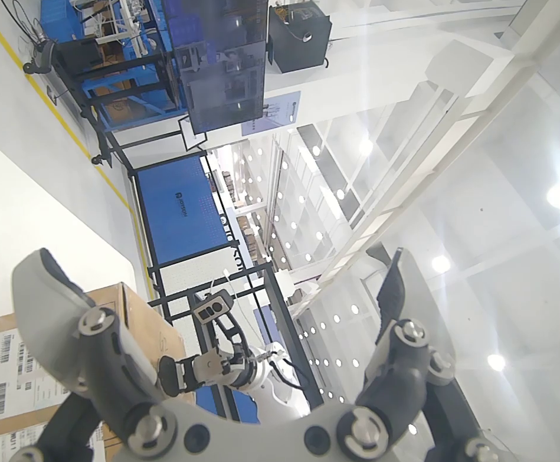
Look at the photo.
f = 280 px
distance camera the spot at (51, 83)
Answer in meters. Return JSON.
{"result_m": 2.14}
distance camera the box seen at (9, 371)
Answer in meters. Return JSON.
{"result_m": 0.28}
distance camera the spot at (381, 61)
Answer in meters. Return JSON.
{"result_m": 4.05}
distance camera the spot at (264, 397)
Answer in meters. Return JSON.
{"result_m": 0.48}
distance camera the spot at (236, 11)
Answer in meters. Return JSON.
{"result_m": 2.20}
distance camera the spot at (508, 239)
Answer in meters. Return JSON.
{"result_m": 5.72}
